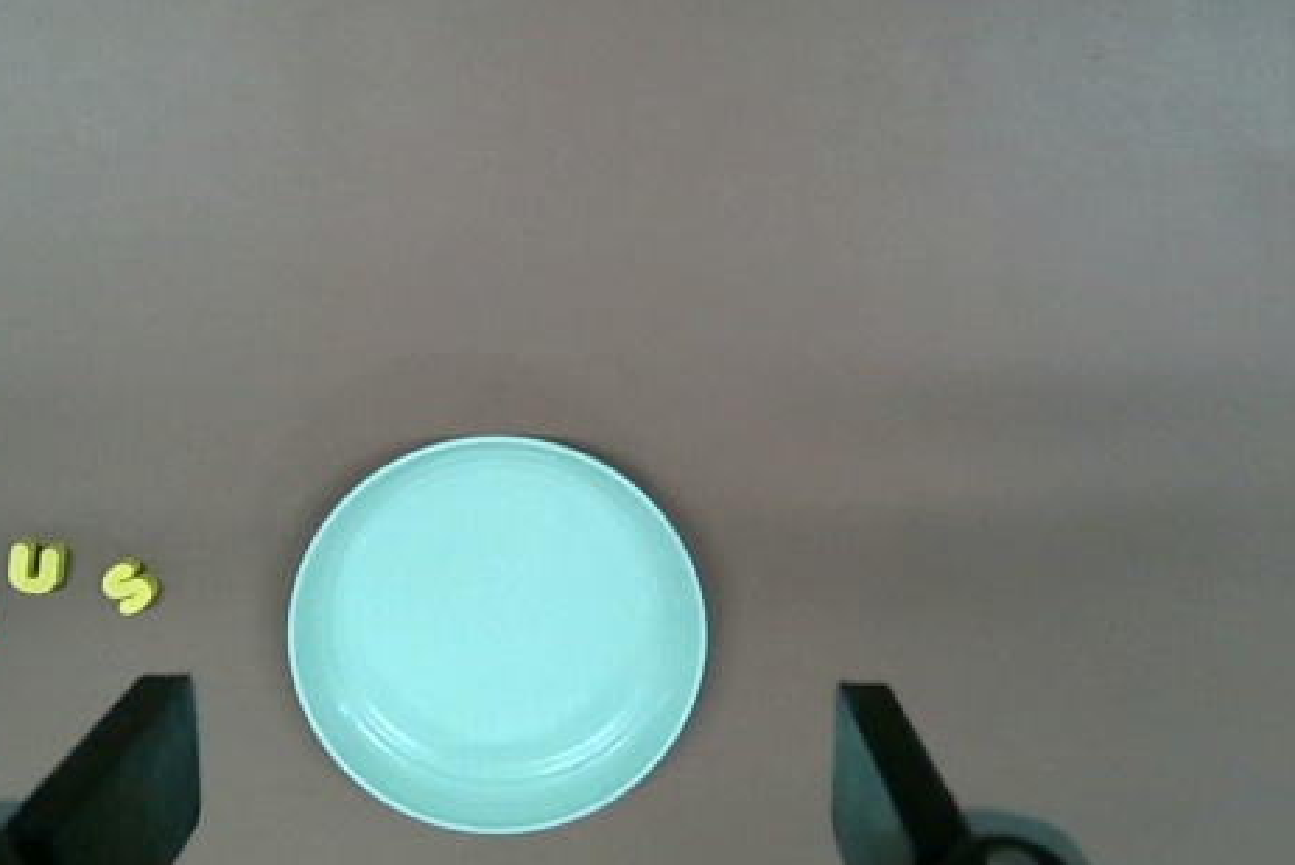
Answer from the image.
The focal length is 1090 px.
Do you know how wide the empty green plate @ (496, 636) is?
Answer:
Approximately 19.9 cm.
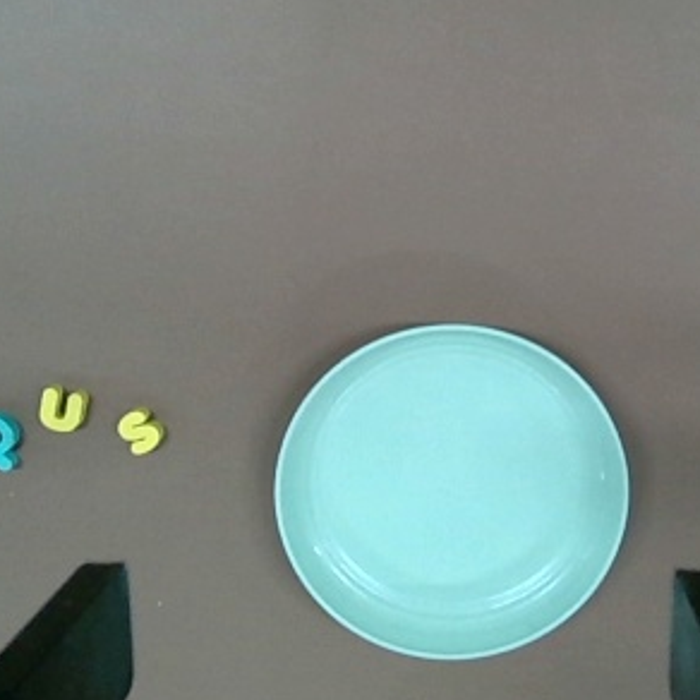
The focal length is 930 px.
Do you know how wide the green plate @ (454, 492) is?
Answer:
Approximately 19.9 cm.
